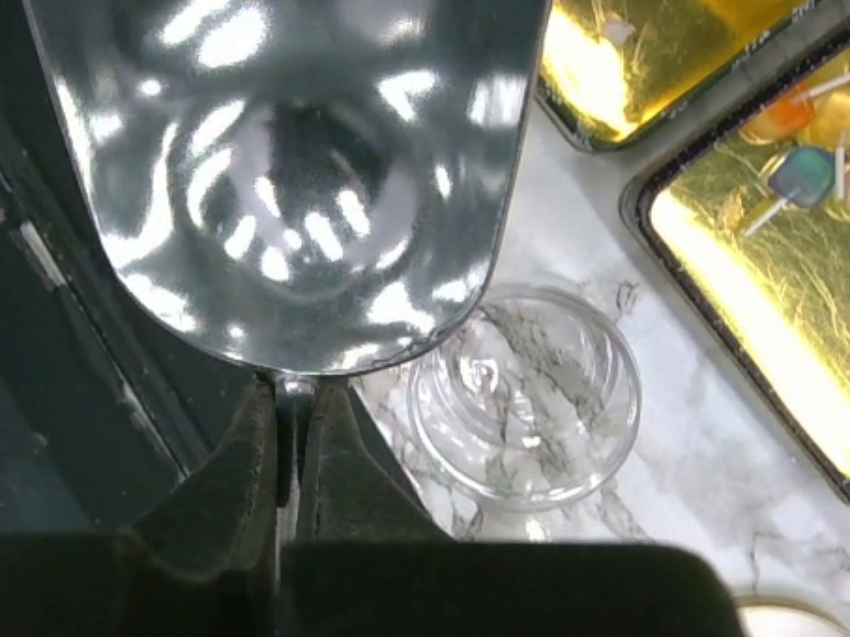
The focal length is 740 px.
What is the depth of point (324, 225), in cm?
12.1
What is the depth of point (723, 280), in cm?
29.1
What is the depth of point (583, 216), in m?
0.305
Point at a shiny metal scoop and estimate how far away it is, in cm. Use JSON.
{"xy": [293, 74], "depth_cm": 11.9}
